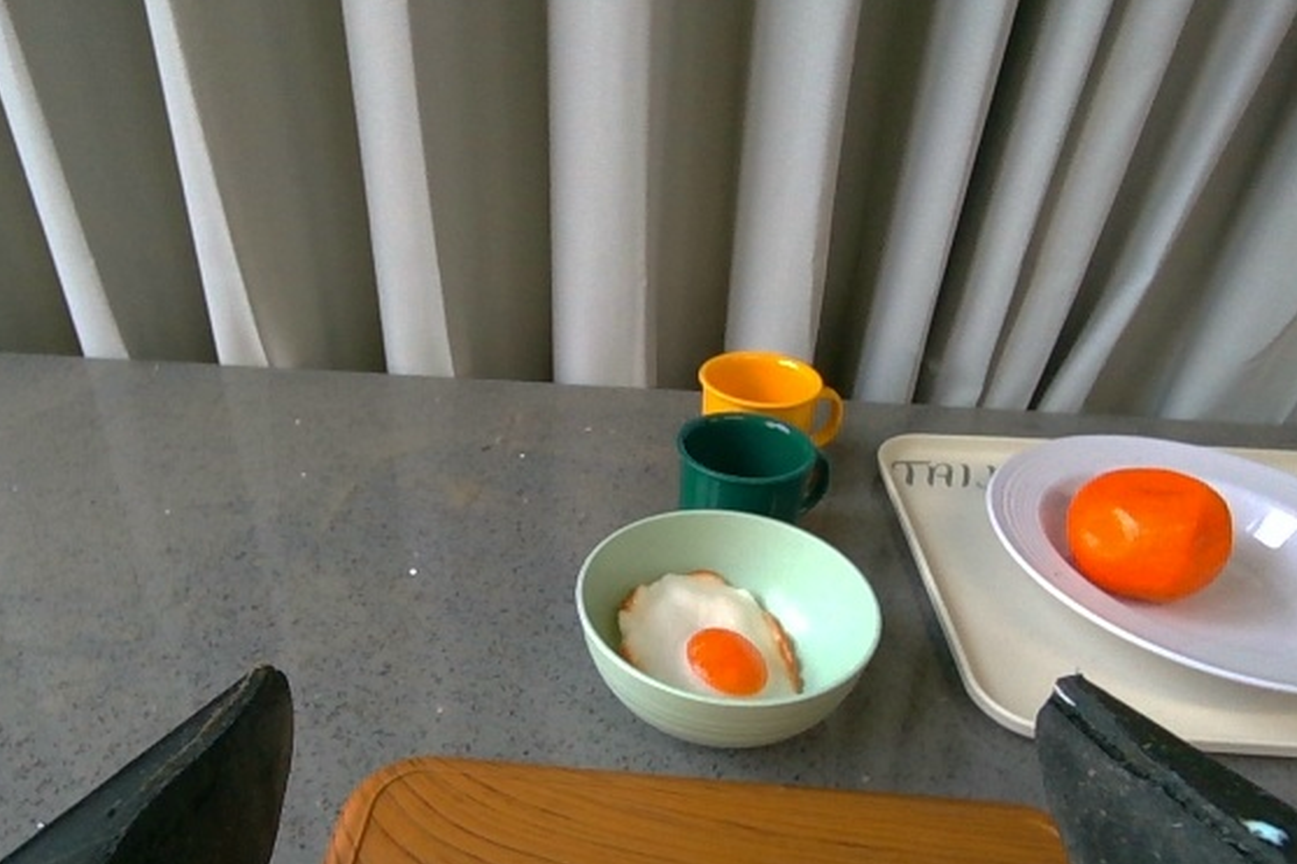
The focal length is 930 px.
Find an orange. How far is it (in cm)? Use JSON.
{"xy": [1146, 527], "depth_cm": 45.3}
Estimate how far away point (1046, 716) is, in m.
0.099
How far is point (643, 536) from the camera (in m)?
0.447
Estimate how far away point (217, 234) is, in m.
0.639
